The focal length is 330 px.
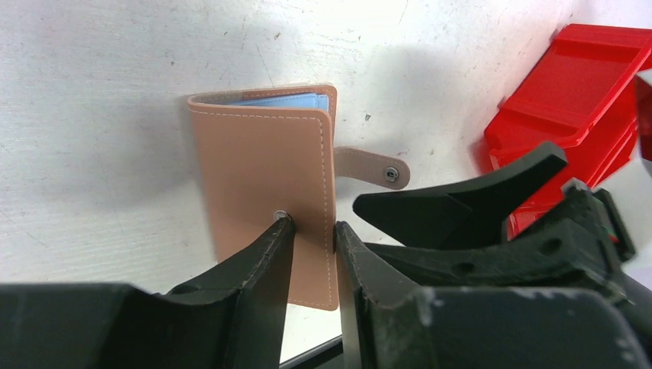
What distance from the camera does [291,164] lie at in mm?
138

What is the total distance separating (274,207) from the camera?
5.95 inches

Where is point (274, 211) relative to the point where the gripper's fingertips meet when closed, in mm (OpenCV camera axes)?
(-18, -6, 3)

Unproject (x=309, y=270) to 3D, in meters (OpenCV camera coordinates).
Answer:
(-0.007, 0.039, 0.159)

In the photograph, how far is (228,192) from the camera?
158 millimetres

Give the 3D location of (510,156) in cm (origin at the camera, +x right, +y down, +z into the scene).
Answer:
(17.0, -2.9, 30.1)

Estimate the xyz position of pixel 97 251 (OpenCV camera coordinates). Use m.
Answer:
(-0.109, 0.030, 0.158)

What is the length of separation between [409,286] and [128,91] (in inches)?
5.28

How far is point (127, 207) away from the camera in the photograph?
0.517 feet

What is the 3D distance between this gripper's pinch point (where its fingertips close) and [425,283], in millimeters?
56

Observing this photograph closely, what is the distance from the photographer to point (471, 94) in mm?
290

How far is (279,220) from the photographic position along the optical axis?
0.14 m

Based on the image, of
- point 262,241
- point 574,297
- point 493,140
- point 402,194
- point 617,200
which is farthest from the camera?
point 493,140

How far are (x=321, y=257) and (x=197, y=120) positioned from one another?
8.2 cm

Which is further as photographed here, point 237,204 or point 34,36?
point 237,204

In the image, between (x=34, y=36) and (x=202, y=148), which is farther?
(x=202, y=148)

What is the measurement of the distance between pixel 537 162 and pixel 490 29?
0.15 meters

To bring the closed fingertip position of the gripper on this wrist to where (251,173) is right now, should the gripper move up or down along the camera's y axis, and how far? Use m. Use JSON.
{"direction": "up", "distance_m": 0.024}

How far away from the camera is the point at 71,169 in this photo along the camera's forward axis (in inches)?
5.41

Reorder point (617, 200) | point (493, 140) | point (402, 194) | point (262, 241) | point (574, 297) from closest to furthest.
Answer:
point (574, 297)
point (262, 241)
point (617, 200)
point (402, 194)
point (493, 140)

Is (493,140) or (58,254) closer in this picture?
(58,254)

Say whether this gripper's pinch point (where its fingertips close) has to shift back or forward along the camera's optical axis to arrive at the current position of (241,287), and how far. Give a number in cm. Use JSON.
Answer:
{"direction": "back", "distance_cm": 7.6}

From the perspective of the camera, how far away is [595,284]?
106 mm

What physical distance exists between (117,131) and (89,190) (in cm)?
2.9

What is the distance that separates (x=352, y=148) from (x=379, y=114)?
35mm

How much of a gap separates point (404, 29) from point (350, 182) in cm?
10.8

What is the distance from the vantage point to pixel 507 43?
0.29 metres
